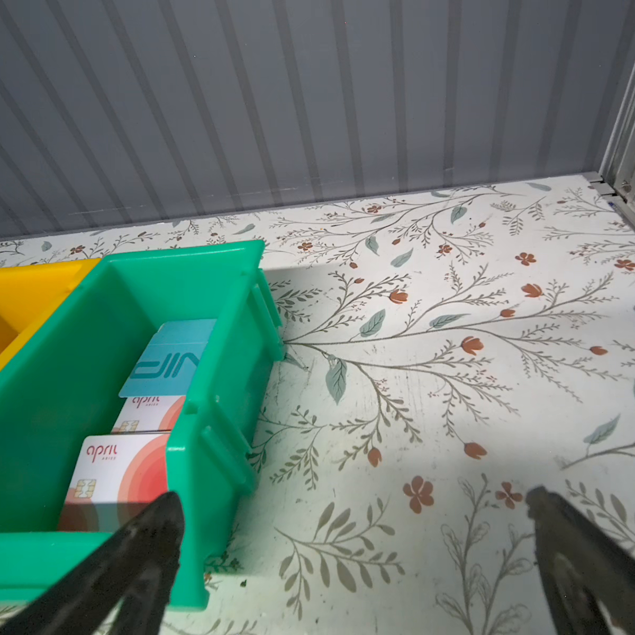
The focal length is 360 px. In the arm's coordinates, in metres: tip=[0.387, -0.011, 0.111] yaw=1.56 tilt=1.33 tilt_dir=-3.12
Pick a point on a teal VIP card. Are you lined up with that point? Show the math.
Teal VIP card: pixel (167, 356)
Going straight down, the gripper lands at: (387, 611)
Gap right in the image ≈ -0.149 m
Gap up in the image ≈ 0.131 m
Image right, in the arm's axes = (cos(yaw), sin(yaw)) = (cos(1.56), sin(1.56)) = (0.011, 1.000)
Image up, in the arm's axes = (-sin(yaw), cos(yaw)) = (-1.000, 0.011)
Move = gap right × image right + gap up × image up = -0.149 × (0.011, 1.000) + 0.131 × (-1.000, 0.011) = (-0.133, -0.148) m
New position = tip + move = (0.387, -0.011) + (-0.133, -0.148) = (0.254, -0.159) m
Length of the move = √((-0.133)² + (-0.148)²) = 0.199 m
Lined up (within 0.02 m)? 0.199 ≥ 0.02, so no
